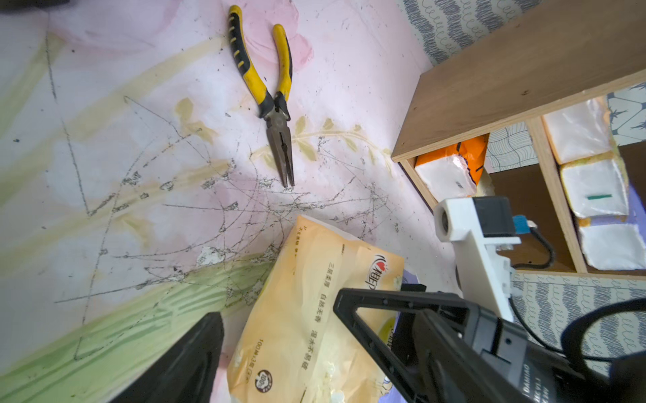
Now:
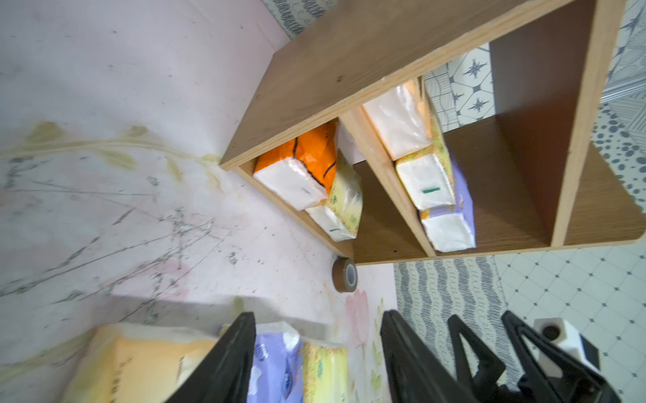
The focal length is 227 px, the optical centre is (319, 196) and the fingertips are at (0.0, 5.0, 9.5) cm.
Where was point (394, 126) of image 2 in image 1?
[573, 132]
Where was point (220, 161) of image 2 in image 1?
[392, 154]
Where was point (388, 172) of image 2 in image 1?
[555, 173]
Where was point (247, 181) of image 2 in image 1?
[406, 173]
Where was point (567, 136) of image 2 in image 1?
out of view
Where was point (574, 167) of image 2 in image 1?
out of view
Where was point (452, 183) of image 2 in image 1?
[627, 191]
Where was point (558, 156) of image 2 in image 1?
out of view
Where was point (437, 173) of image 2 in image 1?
[612, 179]
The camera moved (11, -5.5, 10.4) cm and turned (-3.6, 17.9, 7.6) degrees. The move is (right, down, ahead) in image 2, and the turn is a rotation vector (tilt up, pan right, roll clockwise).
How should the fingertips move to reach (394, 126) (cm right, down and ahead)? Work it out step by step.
Match in image 1: (573, 132)
Lens distortion: small
With the camera's turn undone = (573, 132) rotated by (3.6, -17.9, -7.6) degrees = (447, 110)
Parallax in x = 447 - 394 = 53 px
Pixels from centre = 447 - 319 = 128 px
Depth = (focal length · move right - pixels from centre · move ahead) / parallax = (227 · 11 - 128 · 10.4) / 53 = (2497 - 1331.2) / 53 = 1165.8 / 53 = 22.0 cm
Right of the camera ≈ 7.3 cm
Down from the camera ≈ -6.4 cm
From the fingertips = (right, down, depth) - fingertips = (7.3, -6.4, 22.0) - (0.0, 5.0, 9.5) = (7.3, -11.4, 12.5) cm
Between the fingers? no
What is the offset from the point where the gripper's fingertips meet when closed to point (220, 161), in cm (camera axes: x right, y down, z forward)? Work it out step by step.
Match in image 1: (392, 154)
Lens distortion: small
With the camera's turn undone = (392, 154) rotated by (3.6, -17.9, -7.6) degrees = (313, 137)
Parallax in x = 313 - 220 = 93 px
Pixels from centre = 313 - 319 = -6 px
Depth = (focal length · move right - pixels from centre · move ahead) / parallax = (227 · 11 - (-6) · 10.4) / 93 = (2497 - (-62.4)) / 93 = 2559.4 / 93 = 27.5 cm
Right of the camera ≈ -12.0 cm
Down from the camera ≈ -4.0 cm
From the fingertips = (right, down, depth) - fingertips = (-12.0, -4.0, 27.5) - (0.0, 5.0, 9.5) = (-12.0, -9.0, 18.0) cm
Between the fingers? no
